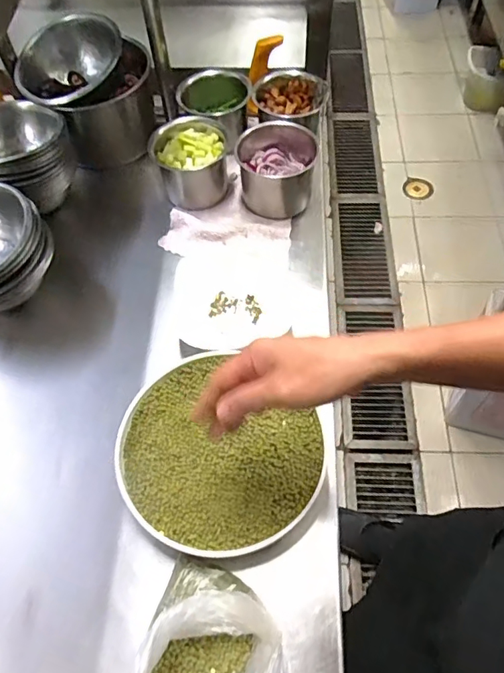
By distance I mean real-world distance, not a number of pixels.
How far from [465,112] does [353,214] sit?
0.781 m

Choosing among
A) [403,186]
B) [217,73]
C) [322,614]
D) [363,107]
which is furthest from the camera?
[363,107]

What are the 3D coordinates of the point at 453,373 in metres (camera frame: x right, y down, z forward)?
(0.155, 0.029, 0.389)

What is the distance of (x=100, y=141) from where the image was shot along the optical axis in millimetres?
835

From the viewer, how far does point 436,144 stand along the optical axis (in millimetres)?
2097

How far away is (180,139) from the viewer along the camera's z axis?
75.7 centimetres

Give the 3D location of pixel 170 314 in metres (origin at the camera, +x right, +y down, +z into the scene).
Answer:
(-0.114, -0.031, 0.706)

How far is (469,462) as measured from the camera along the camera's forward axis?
1417mm

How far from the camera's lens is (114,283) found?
2.425ft

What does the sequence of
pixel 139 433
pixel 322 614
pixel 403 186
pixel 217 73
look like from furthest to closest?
pixel 403 186, pixel 217 73, pixel 139 433, pixel 322 614

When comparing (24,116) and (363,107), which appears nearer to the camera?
(24,116)

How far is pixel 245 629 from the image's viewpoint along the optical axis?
17.25 inches

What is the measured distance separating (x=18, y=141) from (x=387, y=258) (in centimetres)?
136.5

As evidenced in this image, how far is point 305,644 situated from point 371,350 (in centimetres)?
31.1

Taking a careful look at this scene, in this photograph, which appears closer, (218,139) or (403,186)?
(218,139)

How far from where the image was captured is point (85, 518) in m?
0.592

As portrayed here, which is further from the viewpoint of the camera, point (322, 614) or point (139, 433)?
point (139, 433)

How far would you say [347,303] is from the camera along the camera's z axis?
1.724 meters

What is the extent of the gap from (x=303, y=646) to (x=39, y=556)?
0.998ft

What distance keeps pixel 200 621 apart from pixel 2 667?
22.5cm

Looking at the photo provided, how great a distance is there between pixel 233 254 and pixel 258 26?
66.2 centimetres

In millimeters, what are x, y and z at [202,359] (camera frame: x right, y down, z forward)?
(-59, 28, 604)

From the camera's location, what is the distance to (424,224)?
190.1 cm
